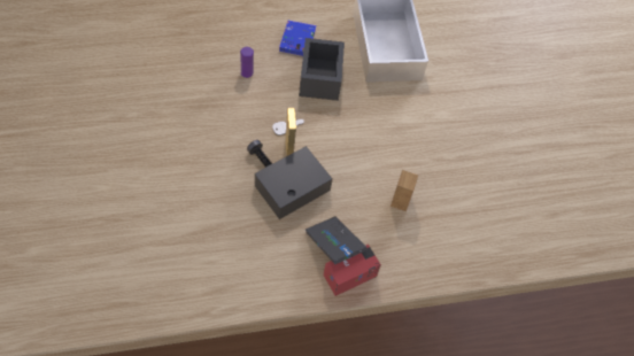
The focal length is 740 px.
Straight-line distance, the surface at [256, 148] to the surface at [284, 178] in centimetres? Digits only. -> 7.0
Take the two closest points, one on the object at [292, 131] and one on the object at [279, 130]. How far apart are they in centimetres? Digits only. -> 0.6
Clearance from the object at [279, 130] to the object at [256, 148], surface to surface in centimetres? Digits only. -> 3.2
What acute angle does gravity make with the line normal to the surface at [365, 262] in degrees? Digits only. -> 0
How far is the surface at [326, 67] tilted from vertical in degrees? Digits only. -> 90
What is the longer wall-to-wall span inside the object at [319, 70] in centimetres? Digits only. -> 6.4
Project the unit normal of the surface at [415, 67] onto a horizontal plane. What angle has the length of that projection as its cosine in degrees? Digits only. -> 2
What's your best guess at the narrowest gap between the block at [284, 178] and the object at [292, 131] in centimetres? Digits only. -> 0.9
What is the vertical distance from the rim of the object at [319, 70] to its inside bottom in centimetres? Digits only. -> 3.7
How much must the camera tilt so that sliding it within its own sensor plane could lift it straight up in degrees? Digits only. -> 58
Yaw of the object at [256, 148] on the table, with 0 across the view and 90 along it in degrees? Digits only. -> 54
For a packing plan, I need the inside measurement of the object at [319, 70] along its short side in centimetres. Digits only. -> 4.5
